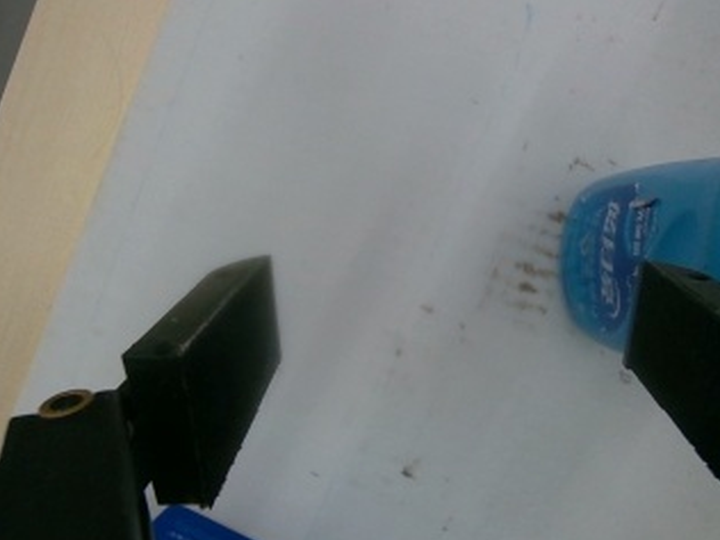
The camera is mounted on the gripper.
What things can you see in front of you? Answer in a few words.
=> blue bottle, white surface, blue object at the bottom edge, light wood-coloured strip
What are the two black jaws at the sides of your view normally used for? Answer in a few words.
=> gripping and holding objects
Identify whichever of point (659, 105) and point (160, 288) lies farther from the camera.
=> point (160, 288)
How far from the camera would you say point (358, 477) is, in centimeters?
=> about 30.6 centimetres
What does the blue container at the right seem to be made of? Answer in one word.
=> plastic
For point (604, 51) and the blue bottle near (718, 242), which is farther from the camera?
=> point (604, 51)
